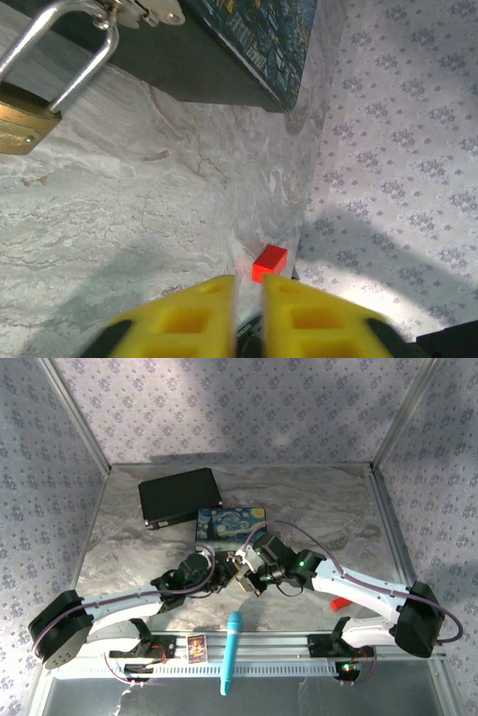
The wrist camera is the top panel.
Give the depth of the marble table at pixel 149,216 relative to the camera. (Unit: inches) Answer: 8.3 inches
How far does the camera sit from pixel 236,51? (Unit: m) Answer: 0.116 meters
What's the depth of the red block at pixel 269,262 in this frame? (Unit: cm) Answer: 41.6 centimeters
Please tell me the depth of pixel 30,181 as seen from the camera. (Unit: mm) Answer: 136 millimeters
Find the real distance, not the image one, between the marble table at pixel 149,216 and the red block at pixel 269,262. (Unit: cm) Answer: 24.7 centimeters
